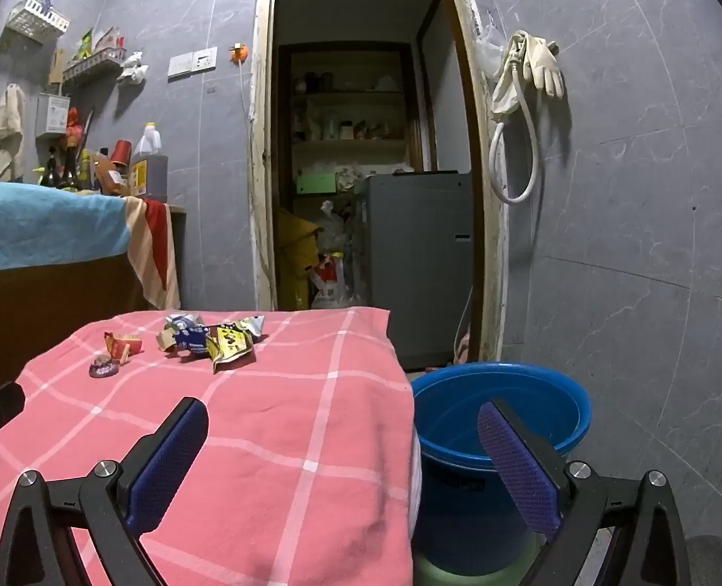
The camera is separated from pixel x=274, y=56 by 86.6 cm.
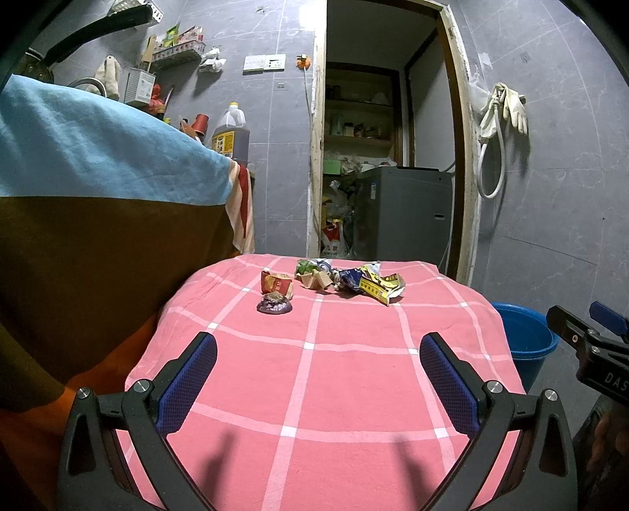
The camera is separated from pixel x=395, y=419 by 13.9 cm.
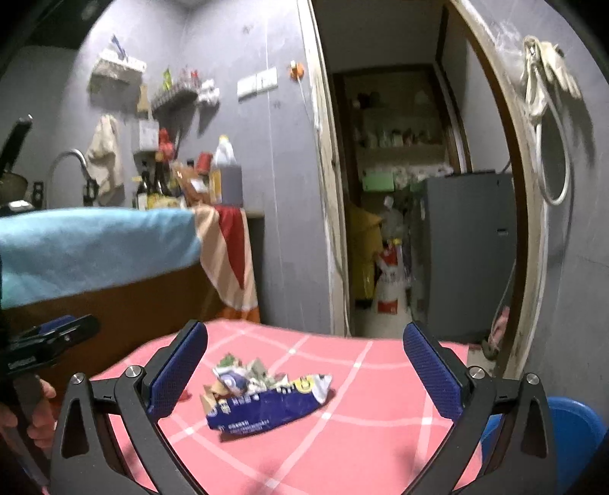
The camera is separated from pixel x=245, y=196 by 78.7 cm.
